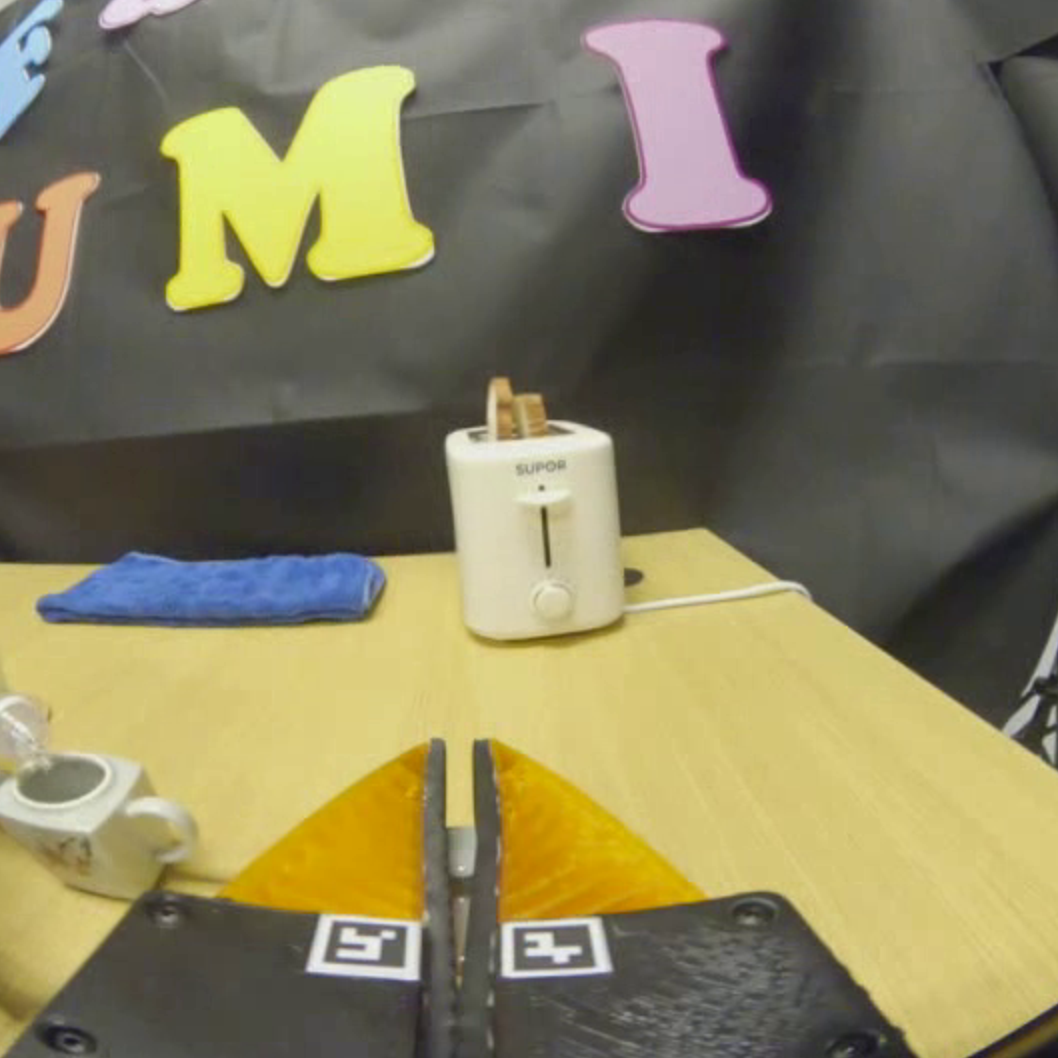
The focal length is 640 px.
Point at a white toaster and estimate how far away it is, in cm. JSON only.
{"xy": [531, 487], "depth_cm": 44.6}
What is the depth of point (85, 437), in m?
0.750
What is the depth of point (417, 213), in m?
0.672
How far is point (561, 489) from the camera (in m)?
0.445
